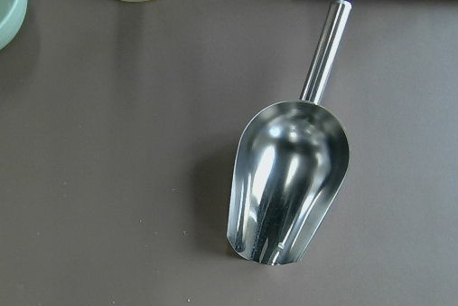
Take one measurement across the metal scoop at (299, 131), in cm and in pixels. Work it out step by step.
Physical size ≈ 8.4 cm
Endpoints: (260, 112), (348, 155)
Size in pixels = sqrt((348 - 260)^2 + (155 - 112)^2) = 98 px
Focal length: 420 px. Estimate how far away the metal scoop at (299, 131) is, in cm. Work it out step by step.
Distance from the camera = focal length * physical size / size in pixels = 420 * 8.4 / 98 = 36.0 cm
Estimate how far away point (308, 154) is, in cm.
37.7
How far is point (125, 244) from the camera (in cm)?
39.7
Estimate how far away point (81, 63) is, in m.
0.420
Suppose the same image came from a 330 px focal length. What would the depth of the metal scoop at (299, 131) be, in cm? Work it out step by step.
Distance from the camera = focal length * physical size / size in pixels = 330 * 8.4 / 98 = 28.3 cm
